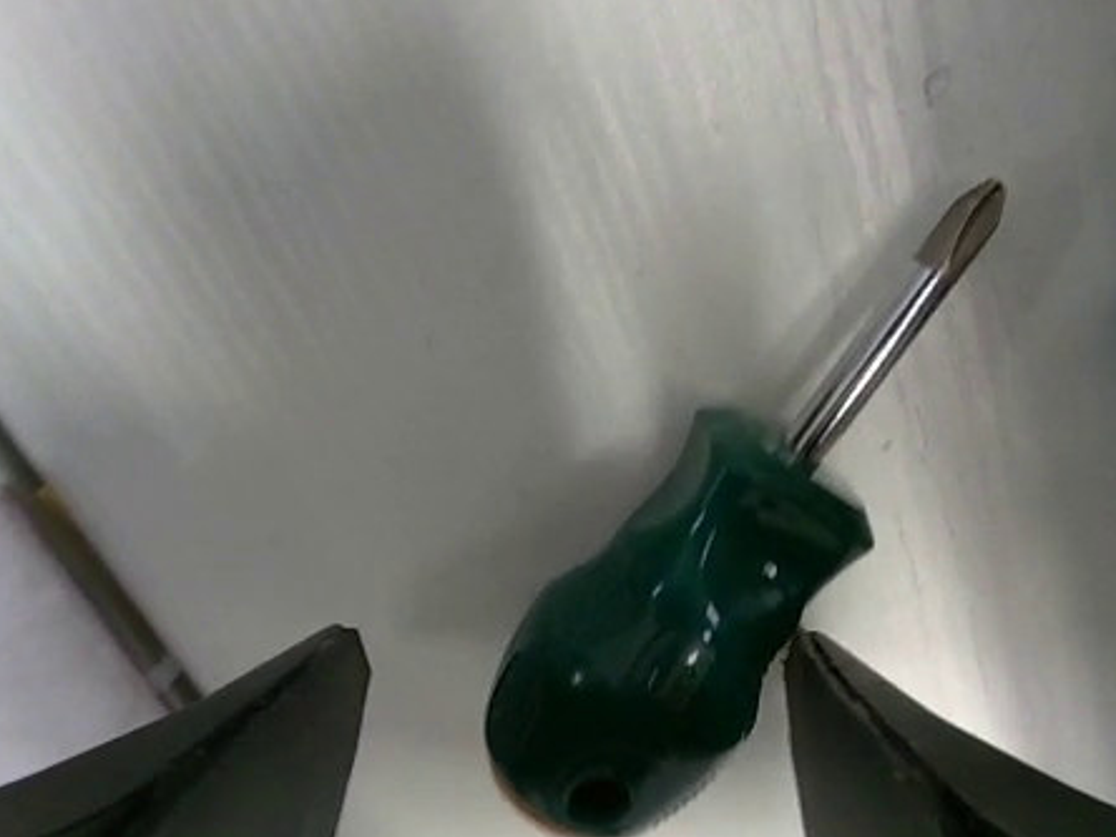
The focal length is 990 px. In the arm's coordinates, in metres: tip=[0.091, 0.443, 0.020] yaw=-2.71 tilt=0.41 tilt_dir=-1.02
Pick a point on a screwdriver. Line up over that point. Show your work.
Screwdriver: pixel (642, 657)
Where the gripper would land: (575, 644)
Error right in the image ≈ 0.011 m
Error up in the image ≈ 0.014 m
Image right, in the arm's axes = (cos(yaw), sin(yaw)) = (cos(-2.71), sin(-2.71)) = (-0.908, -0.418)
Image up, in the arm's axes = (-sin(yaw), cos(yaw)) = (0.418, -0.908)
Move = error right * image right + error up * image up = 0.011 * (-0.908, -0.418) + 0.014 * (0.418, -0.908) = (-0.004, -0.017) m
Target = tip + move = (0.091, 0.443) + (-0.004, -0.017) = (0.087, 0.426) m
Length of the move = sqrt((-0.004)^2 + (-0.017)^2) = 0.017 m
Lined up before the move (within 0.02 m)? 0.017 < 0.02, so yes
